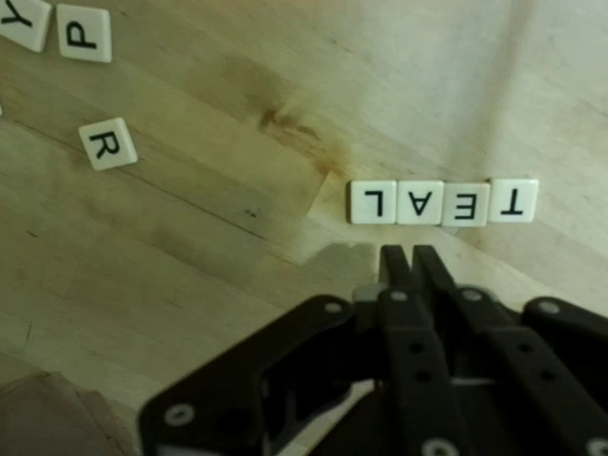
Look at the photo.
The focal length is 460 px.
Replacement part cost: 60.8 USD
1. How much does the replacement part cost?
60.8 USD
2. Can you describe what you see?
I see a wooden surface with white letter tiles on it, some in a neat row and others scattered at the left, with a black gripper reaching in from below.
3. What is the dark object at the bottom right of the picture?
It's a black mechanical gripper, most likely my own.
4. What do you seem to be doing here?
I seem to be arranging letter tiles in a row, perhaps to spell a word.
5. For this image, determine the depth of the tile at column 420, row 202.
19.2 cm
